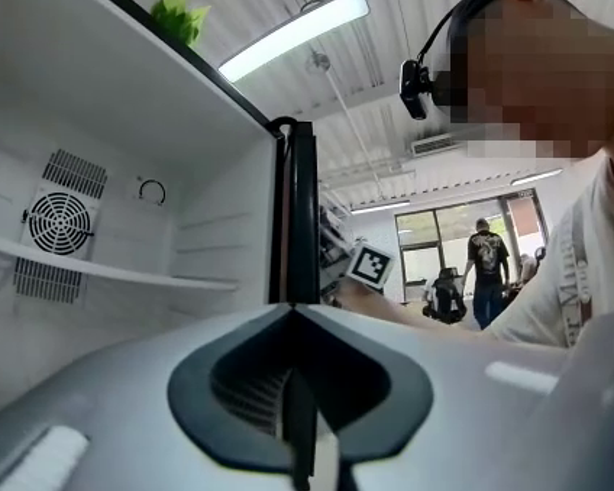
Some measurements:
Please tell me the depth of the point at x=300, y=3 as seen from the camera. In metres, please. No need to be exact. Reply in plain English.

The point at x=300, y=3 sits 0.97 m from the camera.

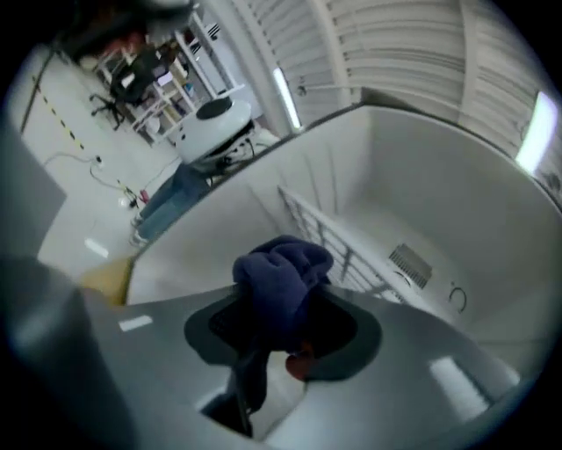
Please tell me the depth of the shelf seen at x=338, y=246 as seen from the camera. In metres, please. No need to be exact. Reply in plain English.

The shelf seen at x=338, y=246 sits 0.11 m from the camera.

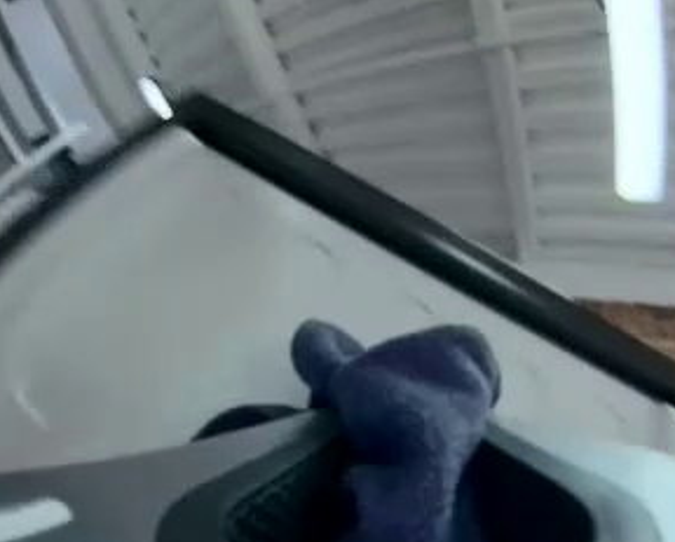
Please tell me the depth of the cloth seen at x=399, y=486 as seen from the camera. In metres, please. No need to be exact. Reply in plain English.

The cloth seen at x=399, y=486 sits 0.08 m from the camera.

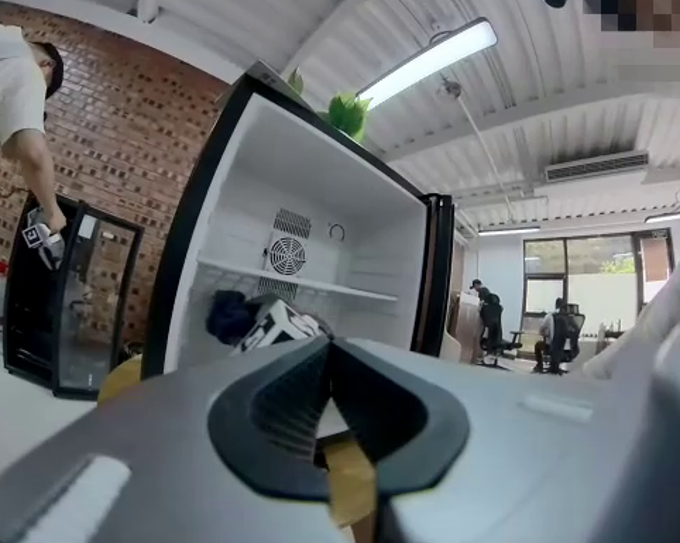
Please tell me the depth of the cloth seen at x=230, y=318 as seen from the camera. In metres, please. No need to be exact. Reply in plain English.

The cloth seen at x=230, y=318 sits 0.31 m from the camera.

